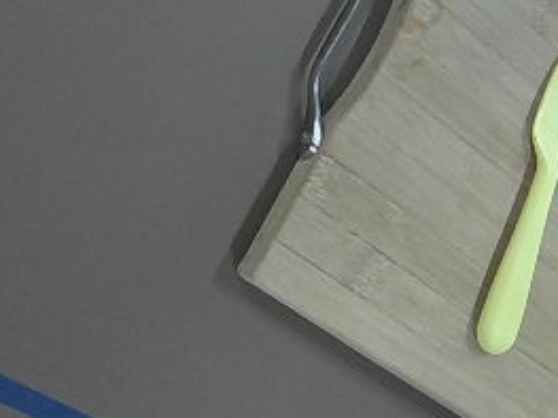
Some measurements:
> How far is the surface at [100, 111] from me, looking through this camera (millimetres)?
402 millimetres
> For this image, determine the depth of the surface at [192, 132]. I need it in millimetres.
424 millimetres
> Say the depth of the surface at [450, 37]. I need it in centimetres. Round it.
47 centimetres
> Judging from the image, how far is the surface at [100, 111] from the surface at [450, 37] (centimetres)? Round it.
17 centimetres
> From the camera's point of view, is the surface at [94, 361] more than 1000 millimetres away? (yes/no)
no
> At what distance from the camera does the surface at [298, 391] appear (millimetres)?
464 millimetres
